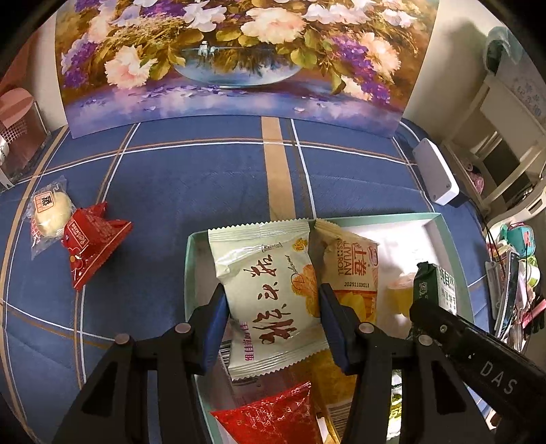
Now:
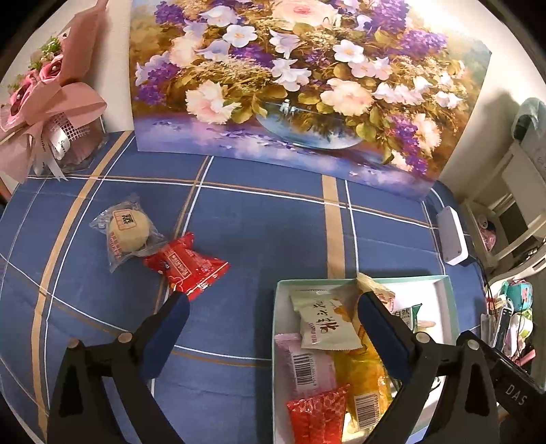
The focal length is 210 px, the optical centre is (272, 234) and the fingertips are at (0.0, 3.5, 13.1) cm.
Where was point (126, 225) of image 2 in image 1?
[44, 207]
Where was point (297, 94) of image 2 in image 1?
[215, 33]
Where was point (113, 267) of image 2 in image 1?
[34, 253]
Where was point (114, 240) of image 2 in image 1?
[33, 225]
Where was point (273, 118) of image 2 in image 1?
[193, 64]
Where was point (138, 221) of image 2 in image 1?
[55, 200]
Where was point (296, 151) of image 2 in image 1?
[225, 94]
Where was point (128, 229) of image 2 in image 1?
[46, 210]
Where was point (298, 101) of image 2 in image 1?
[216, 40]
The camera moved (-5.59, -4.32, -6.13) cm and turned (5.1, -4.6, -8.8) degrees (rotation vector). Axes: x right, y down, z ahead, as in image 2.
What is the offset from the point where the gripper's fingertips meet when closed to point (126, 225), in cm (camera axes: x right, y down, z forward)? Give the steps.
In image 1: (44, 207)
Lens distortion: too large to triangulate
Estimated depth ≈ 20.4 cm
Right of the camera ≈ -17.2 cm
Down from the camera ≈ -1.0 cm
Offset = (right, down, depth) − fingertips = (-17.2, -1.0, 20.4) − (0.0, 3.5, 13.1) = (-17.2, -4.5, 7.3) cm
Would closing now pinch that exact spot? no
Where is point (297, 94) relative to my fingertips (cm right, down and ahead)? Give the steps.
In image 1: (215, 33)
Lens distortion: too large to triangulate
Estimated depth ≈ 25.1 cm
Right of the camera ≈ 3.7 cm
Down from the camera ≈ -20.0 cm
Offset = (right, down, depth) − fingertips = (3.7, -20.0, 25.1) − (0.0, 3.5, 13.1) = (3.7, -23.5, 12.0) cm
Would closing now pinch that exact spot? no
